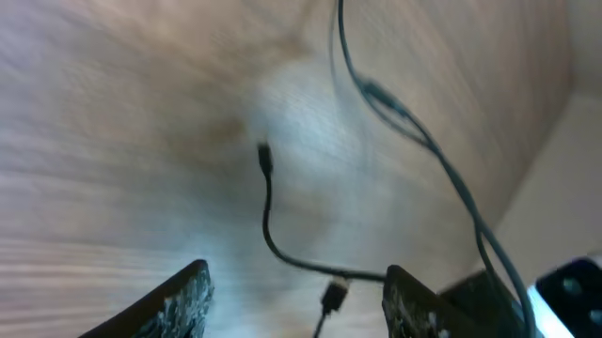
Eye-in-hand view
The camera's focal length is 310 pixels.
Who's closer to the camera, the surface at x=106, y=43 or the surface at x=202, y=150? Reply in plain English.
Answer: Looks like the surface at x=106, y=43.
depth of the surface at x=551, y=265 relative to the surface at x=181, y=262, how much more
Reply in plain English.
Answer: Estimated 50.6 centimeters.
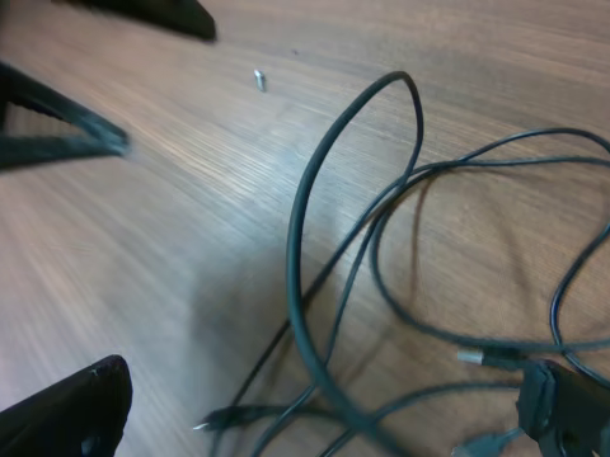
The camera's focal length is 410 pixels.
Who's closer to the camera, the surface at x=130, y=32 or the surface at x=108, y=145? Reply in plain English.
Answer: Looks like the surface at x=108, y=145.
depth of the surface at x=572, y=19 relative to the surface at x=384, y=293, how much more
Reply in plain English.
Answer: Estimated 5.1 centimeters.
